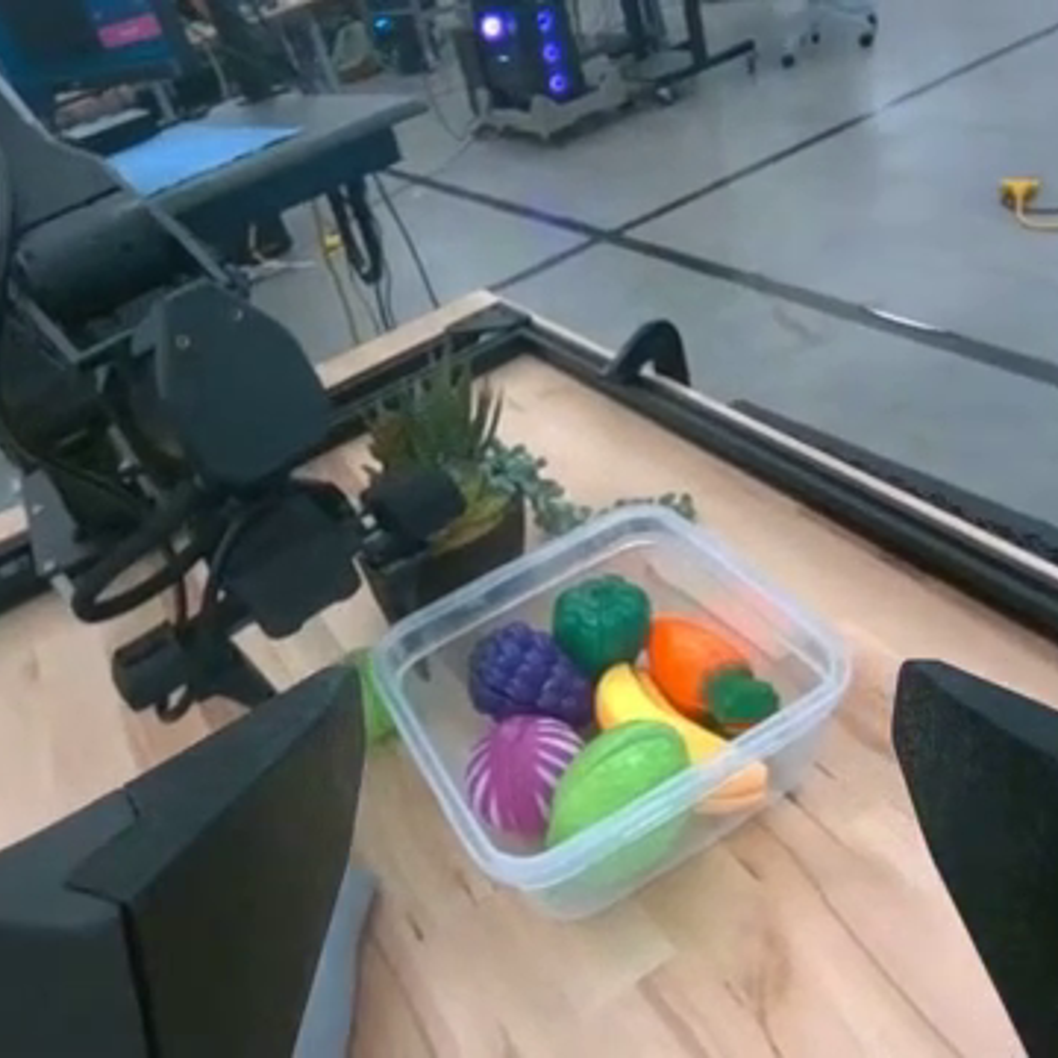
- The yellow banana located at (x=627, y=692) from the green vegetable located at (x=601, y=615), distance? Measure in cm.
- 4.1 cm.
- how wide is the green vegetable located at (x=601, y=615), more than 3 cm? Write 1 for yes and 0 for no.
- 1
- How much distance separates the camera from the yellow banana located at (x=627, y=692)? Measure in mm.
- 435 mm.
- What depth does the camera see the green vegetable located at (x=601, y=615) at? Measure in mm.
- 457 mm.
